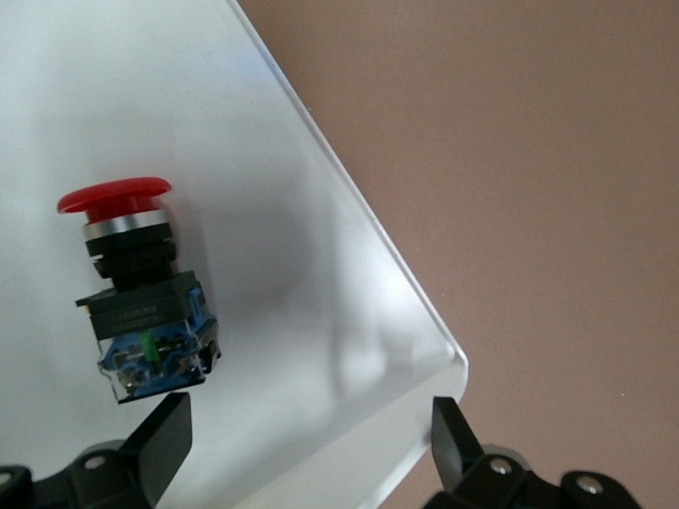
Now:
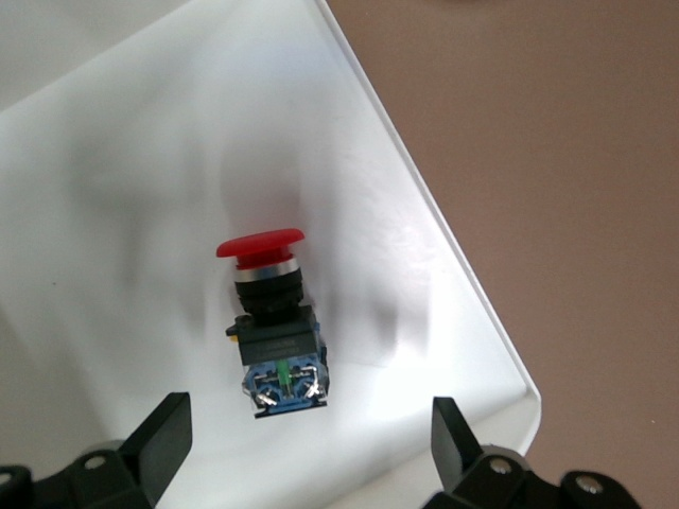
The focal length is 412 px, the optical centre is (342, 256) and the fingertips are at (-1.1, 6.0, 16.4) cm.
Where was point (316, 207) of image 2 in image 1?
[193, 157]
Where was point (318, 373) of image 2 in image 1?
[190, 344]
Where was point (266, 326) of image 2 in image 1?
[123, 291]
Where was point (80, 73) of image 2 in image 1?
out of view
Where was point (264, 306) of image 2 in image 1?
[116, 267]
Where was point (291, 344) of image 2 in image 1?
[152, 310]
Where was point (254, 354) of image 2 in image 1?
[109, 326]
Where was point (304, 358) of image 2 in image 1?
[171, 328]
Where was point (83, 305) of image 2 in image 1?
out of view
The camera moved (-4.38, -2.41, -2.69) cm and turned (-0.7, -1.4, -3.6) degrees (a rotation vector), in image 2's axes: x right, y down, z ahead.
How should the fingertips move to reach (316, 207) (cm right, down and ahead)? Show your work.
Match in image 1: (193, 157)
Lens distortion: small
Without the rotation = (193, 157) rotated by (0.7, 1.4, 3.6) degrees = (210, 144)
Disparity in x = 210 - 316 = -106 px
Pixels from centre = 210 - 342 = -132 px
Depth = (focal length * move right - pixels from centre * move ahead) / disparity = (412 * (-4.38) - (-132) * (-2.69)) / (-106) = (-1804.56 - 355.08) / (-106) = -2159.64 / (-106) = 20.4 cm
Right of the camera = (x - centre x) * depth / focal length = (316 - 342) * 20.4 / 412 = -1.3 cm
Down from the camera = (y - centre y) * depth / focal length = (207 - 256) * 20.4 / 412 = -2.4 cm
From the fingertips = (right, down, depth) - fingertips = (-1.3, -2.4, 20.4) - (-1.1, 6.0, 16.4) = (-0.2, -8.4, 4.0) cm
If I closed now, would that point be between the fingertips? no
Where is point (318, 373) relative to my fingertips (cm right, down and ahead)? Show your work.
Match in image 1: (190, 344)
Lens distortion: small
Without the rotation = (190, 344) rotated by (0.7, 1.4, 3.6) degrees = (197, 329)
Disparity in x = 197 - 318 = -121 px
Pixels from centre = 197 - 342 = -145 px
Depth = (focal length * move right - pixels from centre * move ahead) / disparity = (412 * (-4.38) - (-145) * (-2.69)) / (-121) = (-1804.56 - 390.05) / (-121) = -2194.61 / (-121) = 18.1 cm
Right of the camera = (x - centre x) * depth / focal length = (318 - 342) * 18.1 / 412 = -1.1 cm
Down from the camera = (y - centre y) * depth / focal length = (373 - 256) * 18.1 / 412 = 5.1 cm
From the fingertips = (right, down, depth) - fingertips = (-1.1, 5.1, 18.1) - (-1.1, 6.0, 16.4) = (0.0, -0.9, 1.7) cm
If I closed now, would that point be between the fingertips? no
